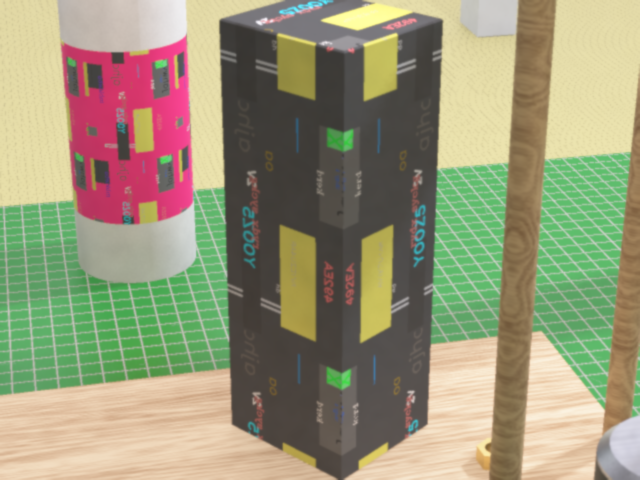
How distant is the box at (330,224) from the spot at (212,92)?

approx. 2.627 meters

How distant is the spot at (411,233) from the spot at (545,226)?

approx. 0.313 meters

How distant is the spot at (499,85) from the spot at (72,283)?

approx. 2.488 meters

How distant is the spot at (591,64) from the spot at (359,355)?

approx. 2.870 meters

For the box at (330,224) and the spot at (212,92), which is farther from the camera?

the spot at (212,92)

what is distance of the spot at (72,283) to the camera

approx. 0.863 meters

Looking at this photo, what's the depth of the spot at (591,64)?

approx. 3.398 meters

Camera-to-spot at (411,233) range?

approx. 0.649 meters

